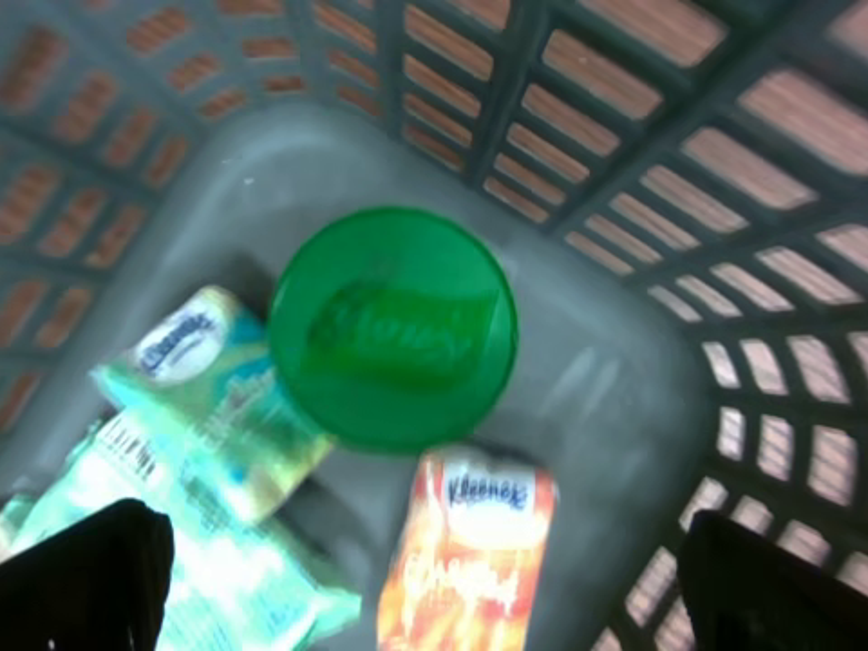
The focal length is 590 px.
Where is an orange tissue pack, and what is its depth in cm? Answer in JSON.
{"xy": [462, 545], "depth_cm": 21.0}
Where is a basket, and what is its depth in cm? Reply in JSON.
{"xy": [850, 181], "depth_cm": 10.3}
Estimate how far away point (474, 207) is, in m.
0.23
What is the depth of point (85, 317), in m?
0.23
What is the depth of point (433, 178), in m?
0.24
